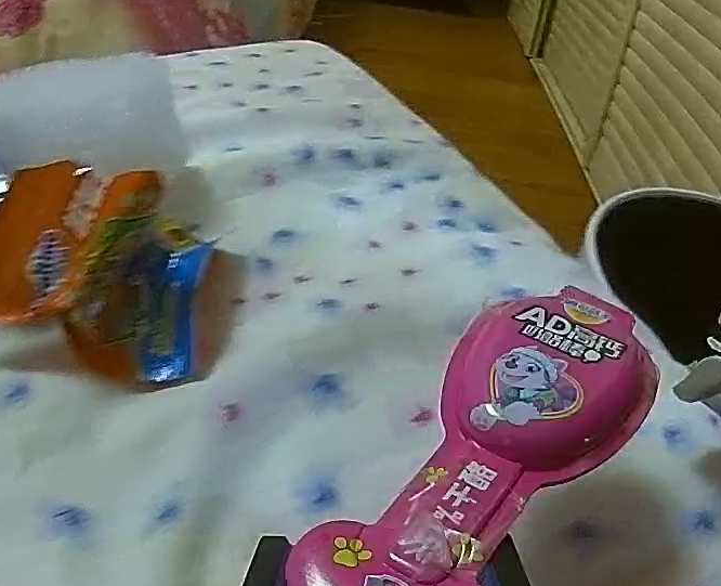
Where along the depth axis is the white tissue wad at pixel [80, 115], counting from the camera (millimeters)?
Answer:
In camera coordinates, the white tissue wad at pixel [80, 115] has a depth of 236 millimeters.
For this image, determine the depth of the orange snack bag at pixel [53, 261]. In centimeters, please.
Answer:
Measured from the camera, the orange snack bag at pixel [53, 261] is 20.3 centimeters away.
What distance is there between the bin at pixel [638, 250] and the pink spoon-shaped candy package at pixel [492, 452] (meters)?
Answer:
The distance of the bin at pixel [638, 250] from the pink spoon-shaped candy package at pixel [492, 452] is about 0.294 meters.
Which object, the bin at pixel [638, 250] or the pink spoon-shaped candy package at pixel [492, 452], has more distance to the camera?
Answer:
Measured from the camera, the farther of the bin at pixel [638, 250] and the pink spoon-shaped candy package at pixel [492, 452] is the bin.
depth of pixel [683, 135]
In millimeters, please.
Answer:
The depth of pixel [683, 135] is 967 millimeters.
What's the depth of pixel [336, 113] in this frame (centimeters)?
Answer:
Measured from the camera, pixel [336, 113] is 35.3 centimeters away.
